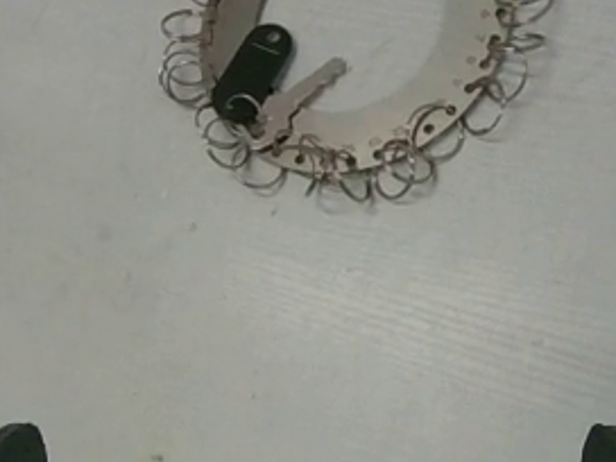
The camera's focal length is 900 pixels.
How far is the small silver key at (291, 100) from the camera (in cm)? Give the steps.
Physical size ≈ 4.7 cm
Edges: (254, 142), (329, 59)
Size in pixels = √((329 - 254)² + (142 - 59)²) = 112 px
Depth = focal length · physical size / size in pixels = 900 · 4.7 / 112 = 37.8 cm
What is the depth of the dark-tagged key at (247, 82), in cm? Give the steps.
Physical size ≈ 4.7 cm
Edges: (225, 119), (280, 28)
Size in pixels = √((280 - 225)² + (119 - 28)²) = 106 px
Depth = focal length · physical size / size in pixels = 900 · 4.7 / 106 = 39.9 cm
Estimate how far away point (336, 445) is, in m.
0.35
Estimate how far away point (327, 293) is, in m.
0.36
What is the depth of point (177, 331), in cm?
38.4
